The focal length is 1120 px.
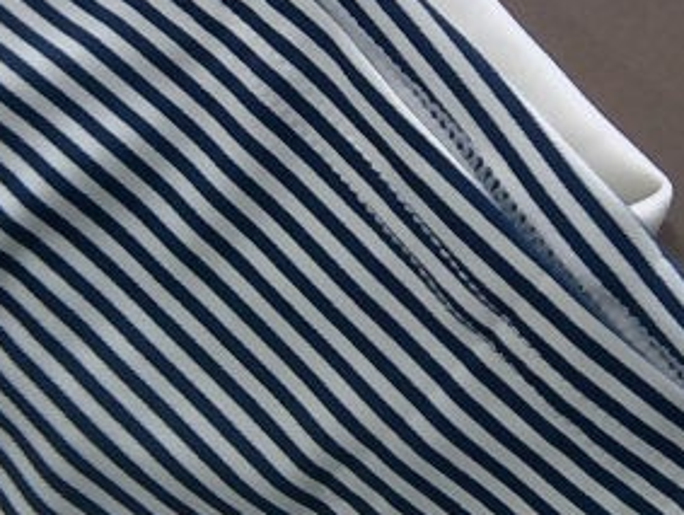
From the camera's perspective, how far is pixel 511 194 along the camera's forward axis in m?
0.217

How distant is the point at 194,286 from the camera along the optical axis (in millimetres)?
231

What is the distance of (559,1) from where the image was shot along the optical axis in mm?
228

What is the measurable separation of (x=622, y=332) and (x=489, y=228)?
0.107 ft

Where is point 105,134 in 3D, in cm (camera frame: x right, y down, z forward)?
(-4.8, -2.5, 23.4)

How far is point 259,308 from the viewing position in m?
0.230

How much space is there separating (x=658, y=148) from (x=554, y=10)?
35 millimetres

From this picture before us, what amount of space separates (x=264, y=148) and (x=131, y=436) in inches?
2.53

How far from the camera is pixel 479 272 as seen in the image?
21.7 cm

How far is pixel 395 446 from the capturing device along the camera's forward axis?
0.222 metres

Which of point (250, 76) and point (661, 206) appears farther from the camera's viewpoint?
point (250, 76)

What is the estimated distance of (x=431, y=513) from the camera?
0.222 m

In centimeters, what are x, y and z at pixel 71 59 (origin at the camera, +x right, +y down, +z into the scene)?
(-5.5, -4.0, 23.6)

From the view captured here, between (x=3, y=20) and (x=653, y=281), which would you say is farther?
(x=3, y=20)

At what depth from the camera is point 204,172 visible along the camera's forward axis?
232mm

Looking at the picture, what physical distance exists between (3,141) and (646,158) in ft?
0.427

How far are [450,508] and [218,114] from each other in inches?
3.65

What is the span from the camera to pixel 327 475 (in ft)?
0.737

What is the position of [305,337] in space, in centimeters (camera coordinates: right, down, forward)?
(-0.7, 1.6, 22.8)

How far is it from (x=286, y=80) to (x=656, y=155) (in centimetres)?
7.6

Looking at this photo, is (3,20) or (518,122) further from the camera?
(3,20)
